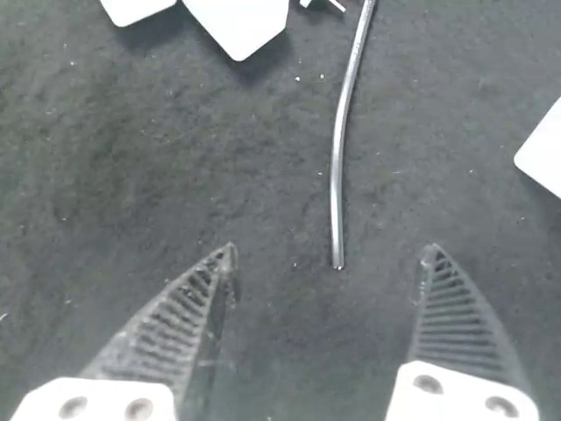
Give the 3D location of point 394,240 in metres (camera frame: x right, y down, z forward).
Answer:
(0.048, 0.014, 0.159)

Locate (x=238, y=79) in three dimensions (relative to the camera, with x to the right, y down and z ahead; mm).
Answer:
(-16, -53, 169)

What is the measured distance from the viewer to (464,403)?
0.233ft

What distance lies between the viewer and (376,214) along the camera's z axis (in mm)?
161

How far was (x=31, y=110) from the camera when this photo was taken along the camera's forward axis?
16.5 centimetres

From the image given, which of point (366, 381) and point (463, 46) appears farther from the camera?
point (463, 46)

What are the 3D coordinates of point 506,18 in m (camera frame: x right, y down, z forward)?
(0.102, -0.082, 0.176)

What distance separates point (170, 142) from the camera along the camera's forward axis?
0.539 feet

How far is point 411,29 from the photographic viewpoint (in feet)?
0.573

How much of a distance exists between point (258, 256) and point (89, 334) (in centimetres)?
7.0

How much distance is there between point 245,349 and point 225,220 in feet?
0.164

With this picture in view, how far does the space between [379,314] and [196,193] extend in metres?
0.087

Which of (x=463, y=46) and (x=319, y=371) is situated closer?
(x=319, y=371)

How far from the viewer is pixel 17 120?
16.5 centimetres

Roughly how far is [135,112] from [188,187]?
0.039 metres

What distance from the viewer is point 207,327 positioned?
97mm

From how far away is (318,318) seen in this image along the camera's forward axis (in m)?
0.154

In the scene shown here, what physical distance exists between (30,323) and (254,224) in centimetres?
9.3

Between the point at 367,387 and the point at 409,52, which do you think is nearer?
the point at 367,387

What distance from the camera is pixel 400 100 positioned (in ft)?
0.555

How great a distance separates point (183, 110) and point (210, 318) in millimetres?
97
